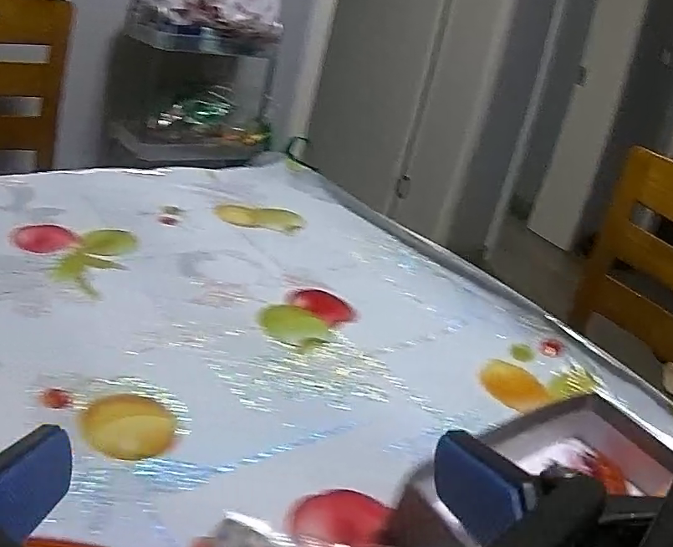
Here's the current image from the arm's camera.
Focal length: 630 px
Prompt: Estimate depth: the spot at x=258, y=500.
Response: 29 centimeters

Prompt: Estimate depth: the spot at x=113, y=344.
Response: 37 centimeters

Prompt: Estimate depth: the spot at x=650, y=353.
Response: 247 centimeters

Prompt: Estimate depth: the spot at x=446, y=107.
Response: 247 centimeters

